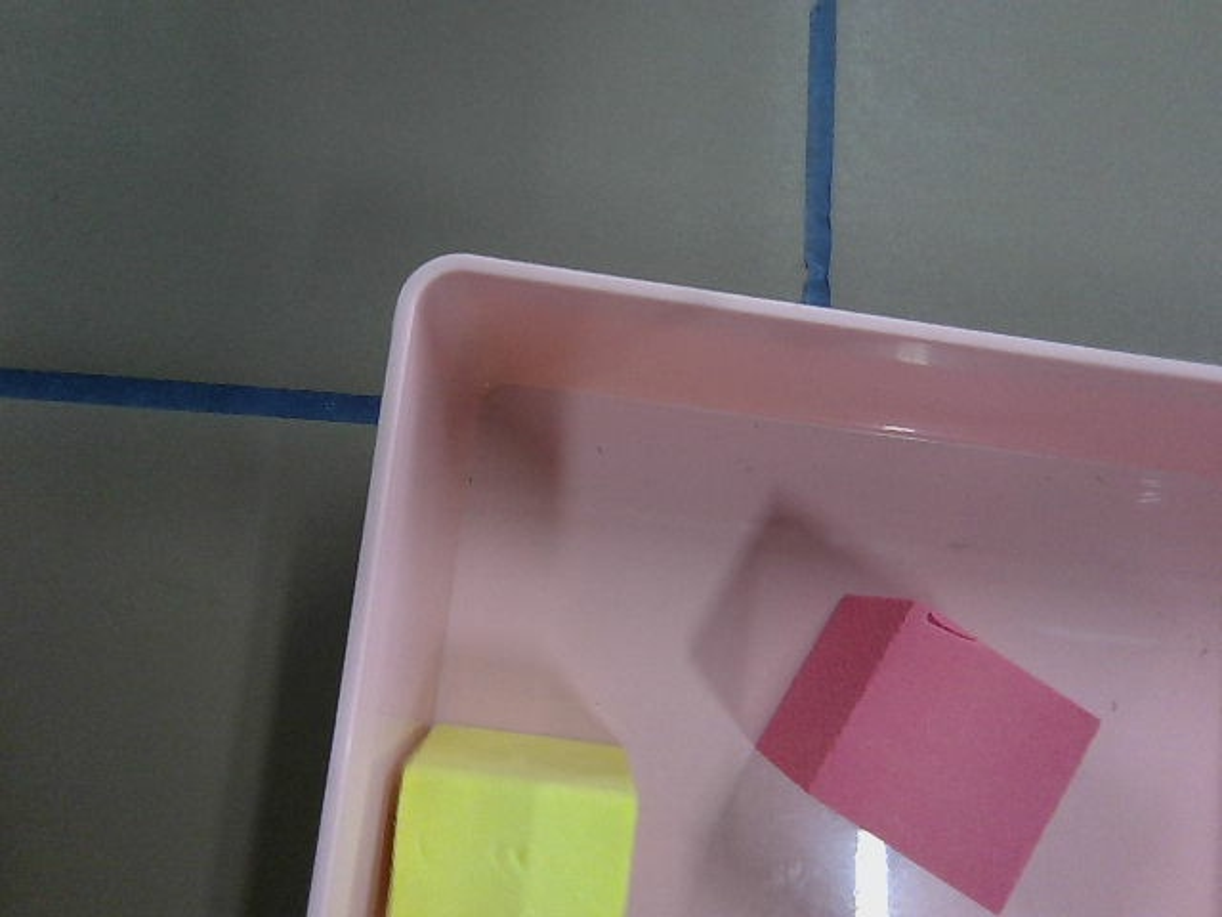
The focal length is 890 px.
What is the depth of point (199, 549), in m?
0.30
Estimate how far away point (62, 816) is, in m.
0.29
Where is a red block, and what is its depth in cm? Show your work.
Location: (909, 726)
Opposite edges: (871, 832), (988, 648)
Size in pixels = √((988 − 871)² + (832 − 648)²) = 218 px
Actual size ≈ 6.0 cm
Distance = focal length × actual size ÷ size in pixels = 890 × 6.0 ÷ 218 = 24.5 cm
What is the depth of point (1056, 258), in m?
0.33
